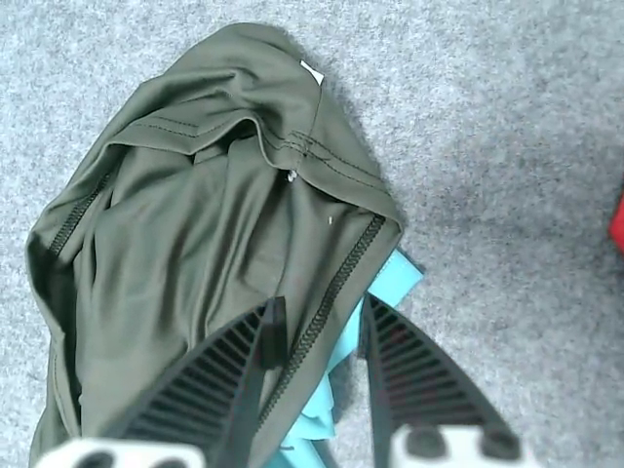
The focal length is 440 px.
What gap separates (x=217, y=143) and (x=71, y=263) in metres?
0.114

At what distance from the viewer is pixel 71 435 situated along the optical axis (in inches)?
8.04

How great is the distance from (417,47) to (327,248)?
114 mm

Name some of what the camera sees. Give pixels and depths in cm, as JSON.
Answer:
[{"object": "olive shirt", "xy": [195, 223], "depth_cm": 20.4}, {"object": "teal shirt", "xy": [396, 282], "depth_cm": 21.4}]

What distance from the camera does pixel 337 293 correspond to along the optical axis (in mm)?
212

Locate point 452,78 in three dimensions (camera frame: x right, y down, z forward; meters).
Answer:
(0.070, -0.077, 0.218)

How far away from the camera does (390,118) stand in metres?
0.226

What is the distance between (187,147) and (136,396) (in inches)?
4.60

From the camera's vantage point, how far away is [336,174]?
0.212 meters

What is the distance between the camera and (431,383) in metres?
0.092

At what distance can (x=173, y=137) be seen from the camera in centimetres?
21.6

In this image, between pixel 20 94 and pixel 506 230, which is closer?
pixel 506 230

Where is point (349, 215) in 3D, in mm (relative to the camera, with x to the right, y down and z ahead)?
(19, -9, 215)

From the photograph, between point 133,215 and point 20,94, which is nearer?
point 133,215

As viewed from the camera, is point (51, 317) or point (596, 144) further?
point (51, 317)

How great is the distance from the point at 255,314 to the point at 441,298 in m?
0.124

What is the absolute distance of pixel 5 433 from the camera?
0.880ft

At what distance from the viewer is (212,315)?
196 mm
